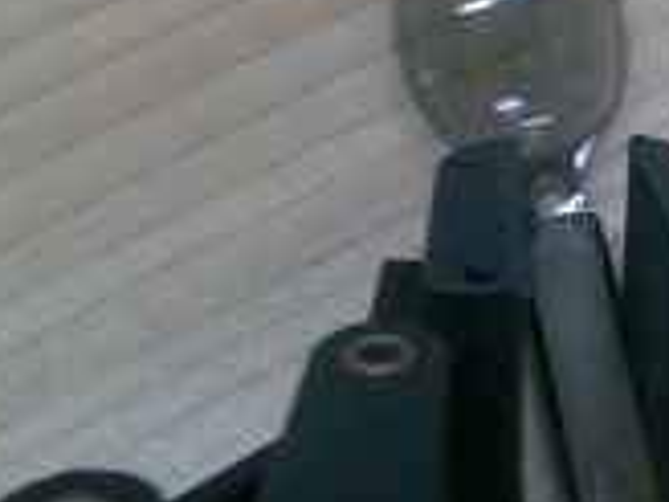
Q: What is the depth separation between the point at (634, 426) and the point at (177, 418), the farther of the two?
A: Approximately 3.0 cm.
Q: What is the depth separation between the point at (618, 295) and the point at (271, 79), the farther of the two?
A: Approximately 3.7 cm.
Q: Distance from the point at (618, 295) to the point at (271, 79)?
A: Estimated: 6.3 cm.
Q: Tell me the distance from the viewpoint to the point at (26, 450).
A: Somewhere near 12.0 cm.
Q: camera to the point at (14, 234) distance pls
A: About 13.1 cm from the camera.
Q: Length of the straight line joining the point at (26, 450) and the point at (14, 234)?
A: About 3.0 cm apart.
